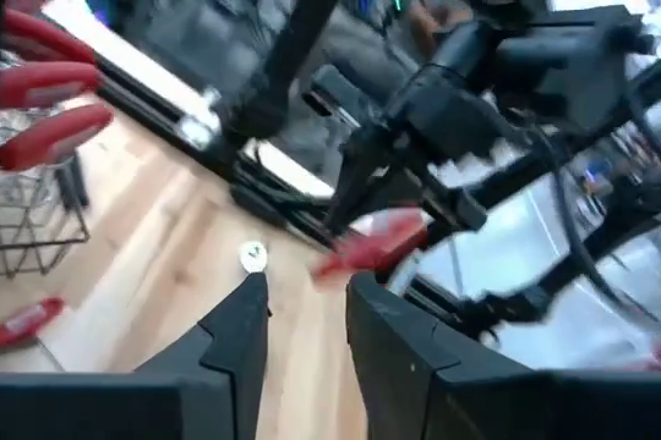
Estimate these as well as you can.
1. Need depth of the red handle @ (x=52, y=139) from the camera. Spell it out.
nineteen centimetres
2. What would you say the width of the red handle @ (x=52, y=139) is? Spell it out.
two centimetres
